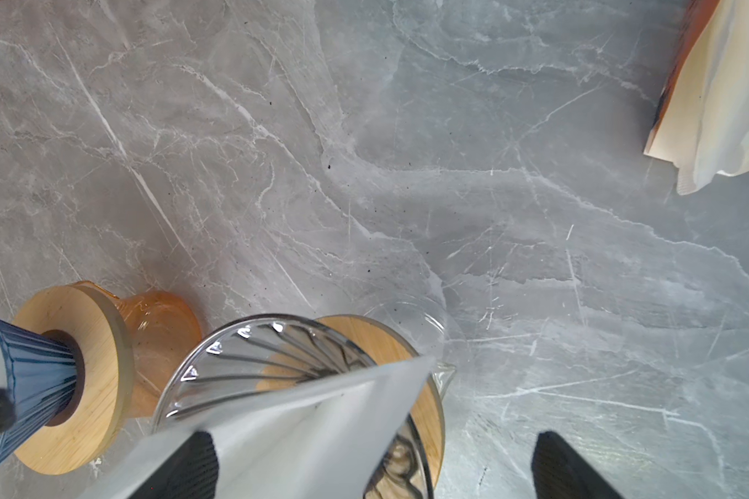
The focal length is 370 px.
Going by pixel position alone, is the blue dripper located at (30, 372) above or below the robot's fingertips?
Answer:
above
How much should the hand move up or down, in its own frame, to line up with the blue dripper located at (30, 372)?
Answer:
down 7.4 centimeters
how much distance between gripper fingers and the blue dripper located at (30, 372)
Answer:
approx. 23.6 centimeters
